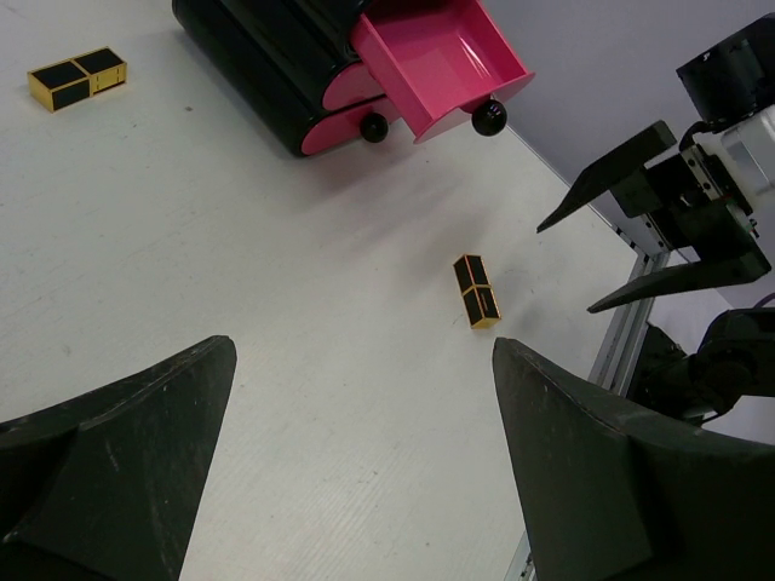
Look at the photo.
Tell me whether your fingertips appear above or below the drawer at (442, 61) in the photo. below
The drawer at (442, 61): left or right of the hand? right
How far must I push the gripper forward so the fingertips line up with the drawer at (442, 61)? about 36 centimeters
